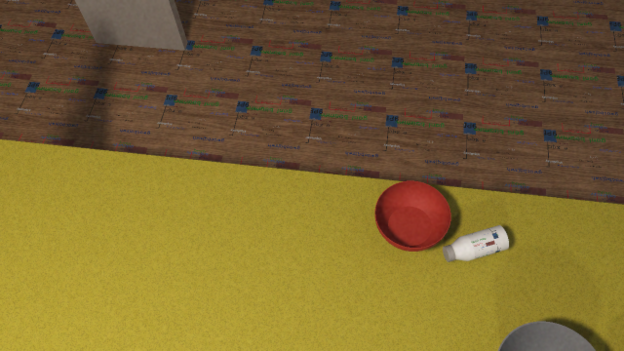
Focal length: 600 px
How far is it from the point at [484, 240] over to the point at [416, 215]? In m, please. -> 0.139
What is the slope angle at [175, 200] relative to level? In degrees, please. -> 0
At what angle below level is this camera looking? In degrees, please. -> 59
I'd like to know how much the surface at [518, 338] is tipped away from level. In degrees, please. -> 69
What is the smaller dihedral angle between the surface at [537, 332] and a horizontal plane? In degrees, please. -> 69
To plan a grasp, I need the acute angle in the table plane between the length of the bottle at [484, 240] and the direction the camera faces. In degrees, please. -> 78
